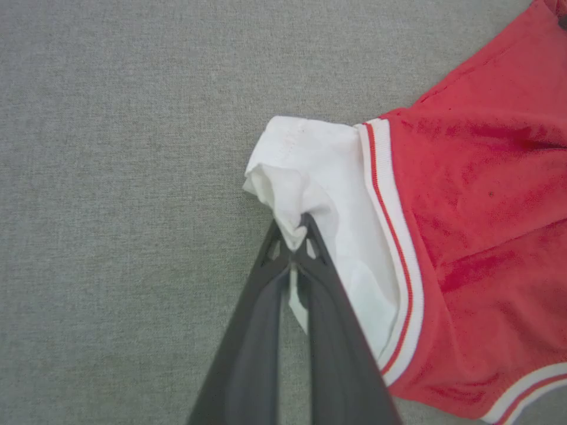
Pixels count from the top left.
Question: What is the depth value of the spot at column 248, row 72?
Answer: 0.179 metres.

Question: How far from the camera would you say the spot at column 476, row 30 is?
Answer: 0.213 metres.

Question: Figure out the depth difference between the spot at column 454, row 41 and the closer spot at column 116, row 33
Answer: 0.029 metres.

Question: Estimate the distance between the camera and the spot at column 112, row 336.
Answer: 0.144 metres.

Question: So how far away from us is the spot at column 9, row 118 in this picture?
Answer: 0.158 metres.

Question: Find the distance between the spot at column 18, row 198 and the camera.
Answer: 0.150 metres.

